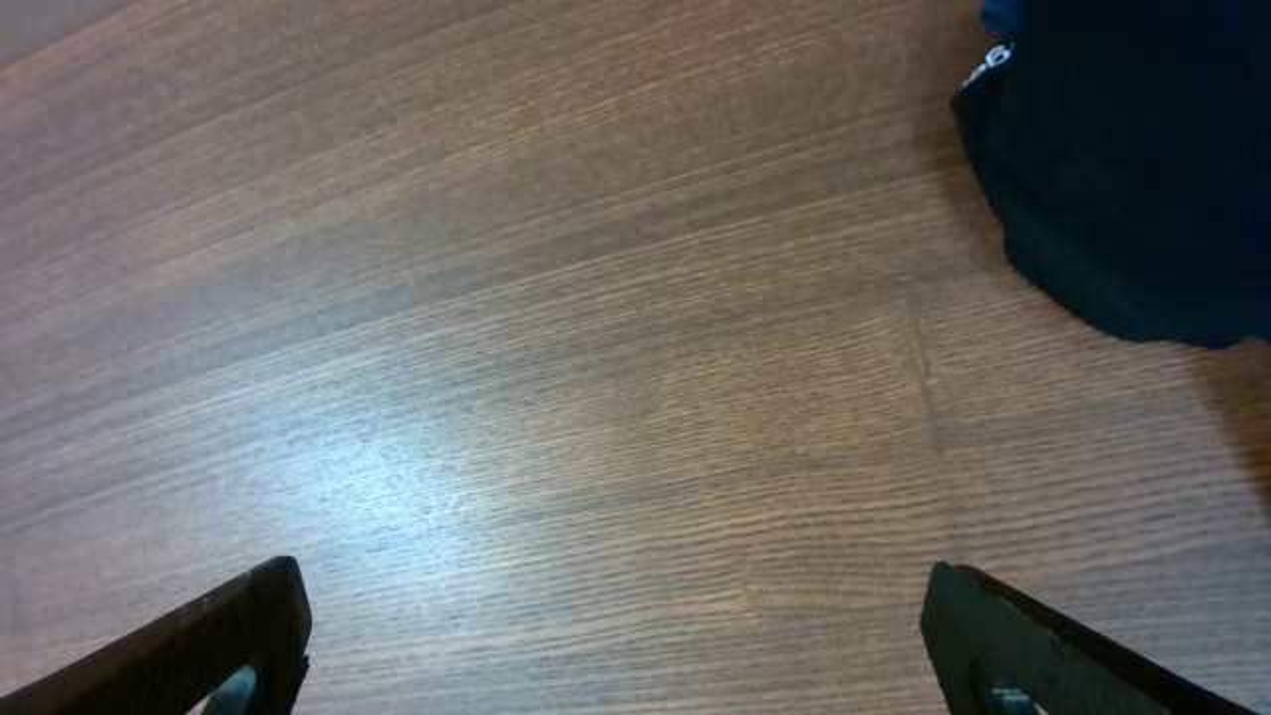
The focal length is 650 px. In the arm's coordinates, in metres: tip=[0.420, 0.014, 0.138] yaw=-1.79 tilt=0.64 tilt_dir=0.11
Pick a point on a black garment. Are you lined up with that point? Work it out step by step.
Black garment: at (1115, 122)
Where the gripper would land if it went straight down: (725, 516)
Gap right in the picture: about 0.127 m
Gap up in the picture: about 0.126 m
Picture right, in the arm's axes = (cos(yaw), sin(yaw)) = (cos(-1.79), sin(-1.79)) = (-0.217, -0.976)
Picture up, in the arm's axes = (-sin(yaw), cos(yaw)) = (0.976, -0.217)
Move = gap right * picture right + gap up * picture up = 0.127 * (-0.217, -0.976) + 0.126 * (0.976, -0.217) = (0.095, -0.151) m
New position = tip + move = (0.420, 0.014) + (0.095, -0.151) = (0.515, -0.137) m
Length of the move = sqrt(0.095^2 + (-0.151)^2) = 0.178 m
Lined up (within 0.02 m)? 0.178 >= 0.02, so no
